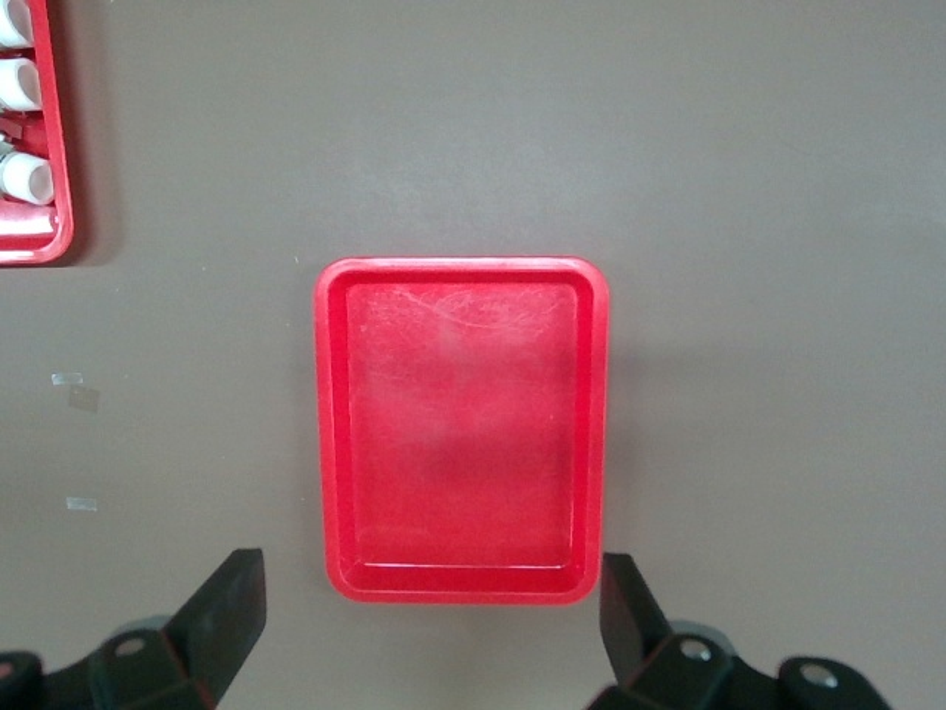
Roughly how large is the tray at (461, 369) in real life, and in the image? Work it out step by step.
True size ~ 33.1 cm
Edge pixels: (461, 258), (461, 602)
Size in pixels = 602 - 258 = 344 px
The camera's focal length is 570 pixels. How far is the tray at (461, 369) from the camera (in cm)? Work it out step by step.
Depth = focal length * true size / size in pixels = 570 * 33.1 / 344 = 54.8 cm
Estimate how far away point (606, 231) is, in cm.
52.9
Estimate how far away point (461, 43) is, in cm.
50.9
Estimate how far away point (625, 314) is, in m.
0.540
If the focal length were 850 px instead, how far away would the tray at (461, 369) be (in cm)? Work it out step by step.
Depth = focal length * true size / size in pixels = 850 * 33.1 / 344 = 81.8 cm
